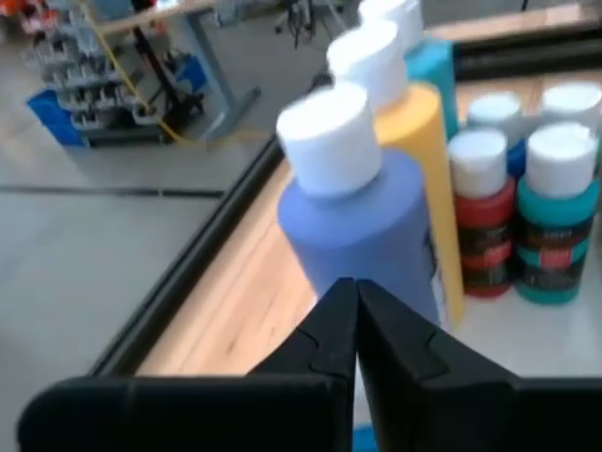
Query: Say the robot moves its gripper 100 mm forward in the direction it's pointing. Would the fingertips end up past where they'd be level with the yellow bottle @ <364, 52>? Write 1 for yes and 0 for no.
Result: 1
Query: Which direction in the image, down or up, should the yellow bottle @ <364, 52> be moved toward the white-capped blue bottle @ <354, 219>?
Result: down
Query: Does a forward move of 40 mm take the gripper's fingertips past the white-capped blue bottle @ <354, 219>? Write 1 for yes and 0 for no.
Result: 1
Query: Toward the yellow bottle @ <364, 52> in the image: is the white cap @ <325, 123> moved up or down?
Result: up
